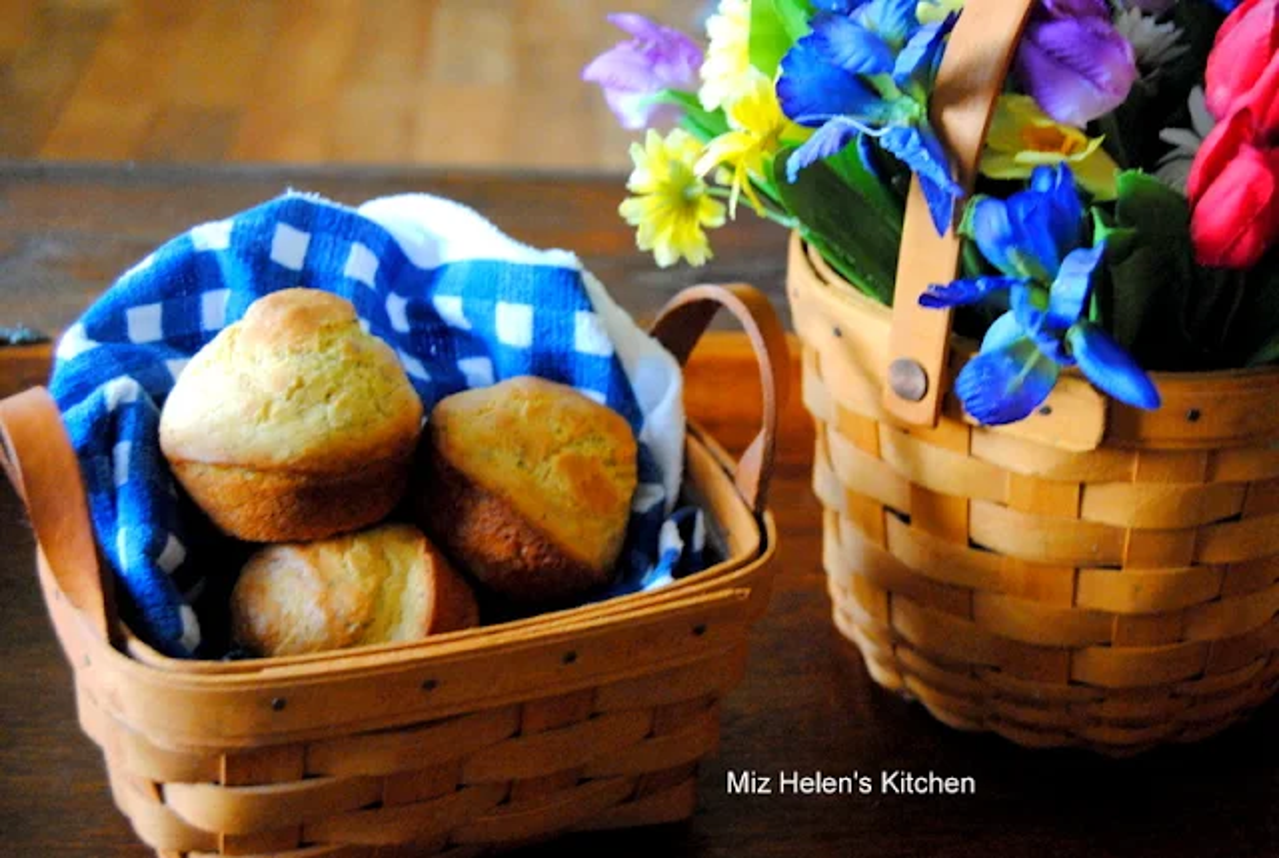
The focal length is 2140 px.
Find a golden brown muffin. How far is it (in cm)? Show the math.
Position in the image: (292, 423)
Edge pixels: (182, 483), (398, 363)
Size in the image = √((398 - 182)² + (483 - 363)²) = 247 px
Actual size ≈ 7.2 cm
Depth = focal length · actual size / size in the image = 2140 · 7.2 / 247 = 62.4 cm
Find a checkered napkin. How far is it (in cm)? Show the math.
Position in the image: (398, 303)
Edge pixels: (56, 399), (650, 339)
Size in the image = √((650 - 56)² + (399 - 339)²) = 597 px
Actual size ≈ 19.4 cm
Depth = focal length · actual size / size in the image = 2140 · 19.4 / 597 = 69.5 cm
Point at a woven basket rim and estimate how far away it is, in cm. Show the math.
Position in the image: (498, 631)
Edge pixels: (138, 667), (774, 547)
Size in the image = √((774 - 138)² + (667 - 547)²) = 647 px
Actual size ≈ 17.8 cm
Depth = focal length · actual size / size in the image = 2140 · 17.8 / 647 = 58.9 cm
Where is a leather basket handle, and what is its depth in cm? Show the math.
Position in the image: (768, 357)
Edge pixels: (708, 285), (766, 503)
Size in the image = √((766 - 708)² + (503 - 285)²) = 226 px
Actual size ≈ 6.9 cm
Depth = focal length · actual size / size in the image = 2140 · 6.9 / 226 = 65.3 cm
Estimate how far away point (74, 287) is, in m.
0.901
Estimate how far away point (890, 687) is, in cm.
70.8
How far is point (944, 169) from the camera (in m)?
0.565
